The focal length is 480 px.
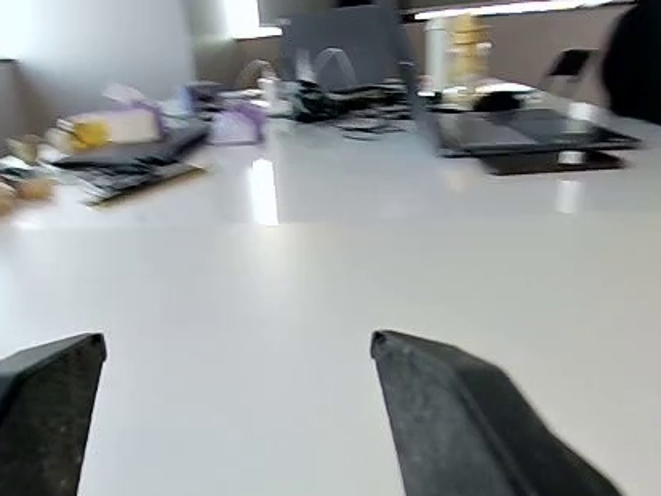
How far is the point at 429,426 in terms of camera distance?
0.252ft

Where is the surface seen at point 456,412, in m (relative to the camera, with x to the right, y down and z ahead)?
(0.018, 0.023, 0.069)

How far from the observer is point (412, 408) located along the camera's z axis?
85mm

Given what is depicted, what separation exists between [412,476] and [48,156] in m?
0.784

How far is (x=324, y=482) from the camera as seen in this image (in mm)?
173

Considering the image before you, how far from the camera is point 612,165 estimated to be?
0.571 meters

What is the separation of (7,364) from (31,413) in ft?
0.033

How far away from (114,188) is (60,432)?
57.5 centimetres

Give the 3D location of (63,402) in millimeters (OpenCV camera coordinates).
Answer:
(-45, 26, 75)

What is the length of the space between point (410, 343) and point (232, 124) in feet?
2.681

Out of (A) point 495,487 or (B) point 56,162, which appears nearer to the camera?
(A) point 495,487

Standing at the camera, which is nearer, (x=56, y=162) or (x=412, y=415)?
(x=412, y=415)

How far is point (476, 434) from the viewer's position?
0.064 m

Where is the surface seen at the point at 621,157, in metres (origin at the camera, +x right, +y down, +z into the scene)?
(0.313, -0.094, 0.605)

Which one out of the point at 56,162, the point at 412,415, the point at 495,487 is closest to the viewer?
the point at 495,487

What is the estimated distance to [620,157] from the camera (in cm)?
60.4

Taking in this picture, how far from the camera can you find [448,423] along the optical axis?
2.79 inches

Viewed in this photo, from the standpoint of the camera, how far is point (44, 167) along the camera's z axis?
68.2cm

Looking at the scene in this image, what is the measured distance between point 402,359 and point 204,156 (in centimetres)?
70.4

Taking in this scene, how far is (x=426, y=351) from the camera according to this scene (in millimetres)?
83

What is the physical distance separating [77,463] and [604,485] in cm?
8.0

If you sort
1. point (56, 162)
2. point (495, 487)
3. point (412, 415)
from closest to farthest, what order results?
1. point (495, 487)
2. point (412, 415)
3. point (56, 162)
